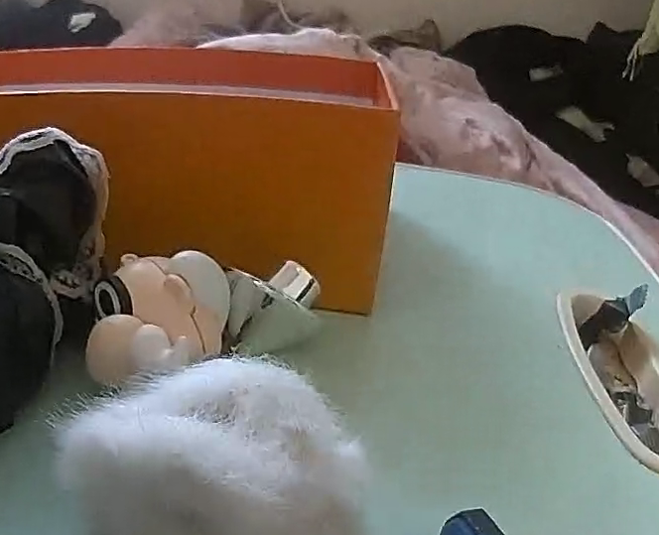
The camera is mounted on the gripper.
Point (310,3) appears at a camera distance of 132 centimetres.
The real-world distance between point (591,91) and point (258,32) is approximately 74 centimetres.
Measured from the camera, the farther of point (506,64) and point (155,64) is point (506,64).
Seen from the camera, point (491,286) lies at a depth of 26 centimetres.
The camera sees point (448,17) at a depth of 135 centimetres.
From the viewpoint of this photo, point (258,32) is 128 centimetres away.
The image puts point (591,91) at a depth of 123 centimetres.
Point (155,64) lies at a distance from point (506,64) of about 115 centimetres.
